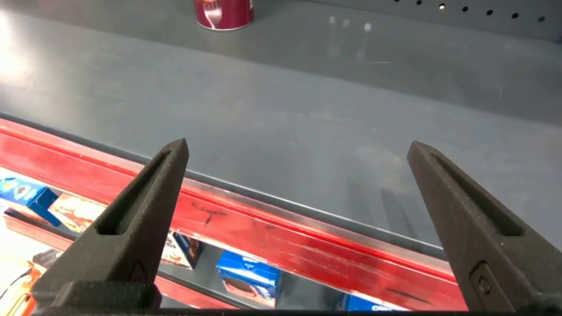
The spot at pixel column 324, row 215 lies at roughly 197 mm from the camera.
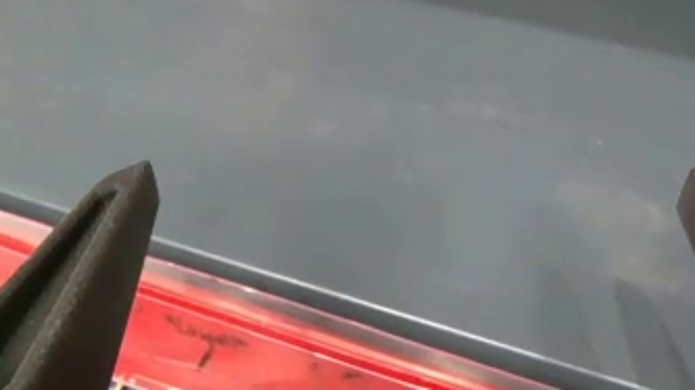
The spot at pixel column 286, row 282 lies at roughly 207 mm from the camera.
